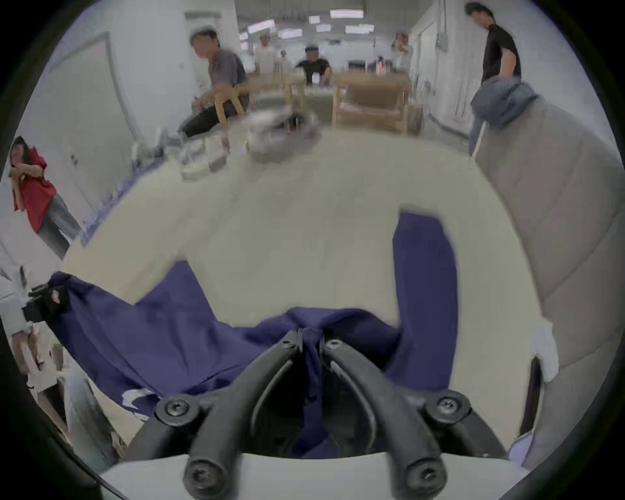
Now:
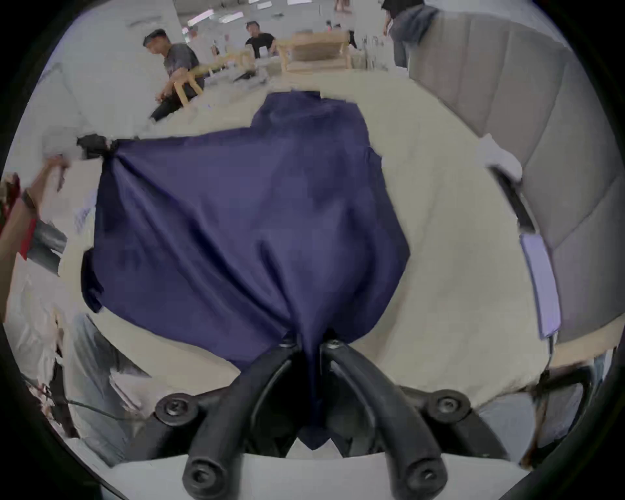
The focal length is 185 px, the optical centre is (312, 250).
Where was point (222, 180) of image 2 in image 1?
hidden
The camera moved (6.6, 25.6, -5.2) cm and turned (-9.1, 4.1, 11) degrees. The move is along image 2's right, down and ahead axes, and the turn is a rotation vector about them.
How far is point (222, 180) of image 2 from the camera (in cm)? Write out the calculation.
Match in image 1: hidden, so can't triangulate
Depth ≈ 24.4 cm
